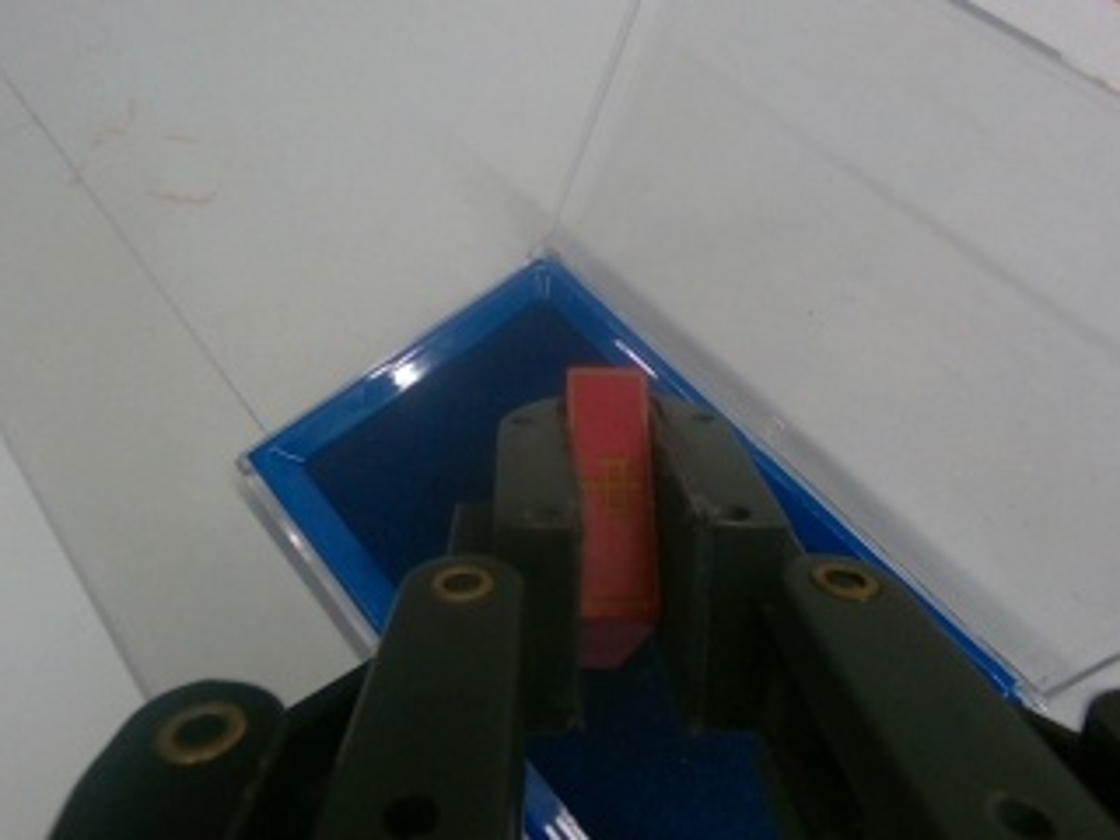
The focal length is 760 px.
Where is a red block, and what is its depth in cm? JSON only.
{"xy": [614, 509], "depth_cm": 9.4}
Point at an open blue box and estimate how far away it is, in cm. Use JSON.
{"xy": [400, 435], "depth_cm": 15.9}
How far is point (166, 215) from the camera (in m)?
0.21
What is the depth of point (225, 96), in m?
0.23
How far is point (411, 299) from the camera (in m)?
0.20
